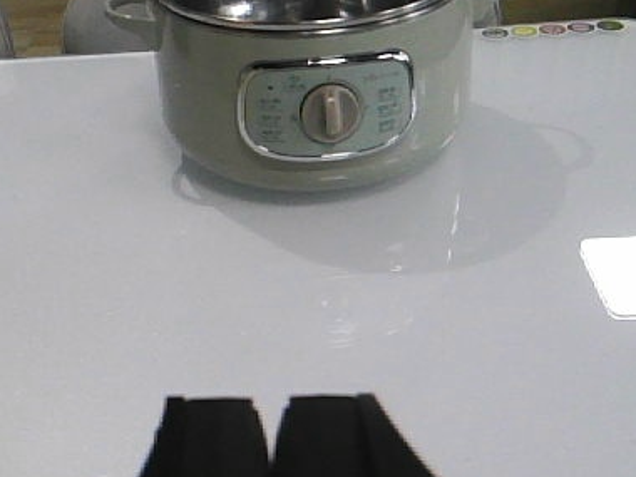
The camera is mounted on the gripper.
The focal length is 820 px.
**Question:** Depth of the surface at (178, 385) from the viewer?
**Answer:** approximately 46.7 centimetres

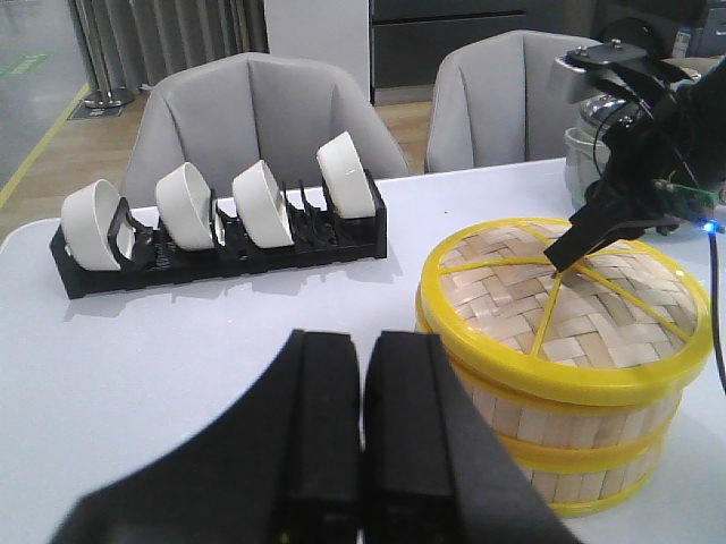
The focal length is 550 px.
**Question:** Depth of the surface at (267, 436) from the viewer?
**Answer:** approximately 7.5 centimetres

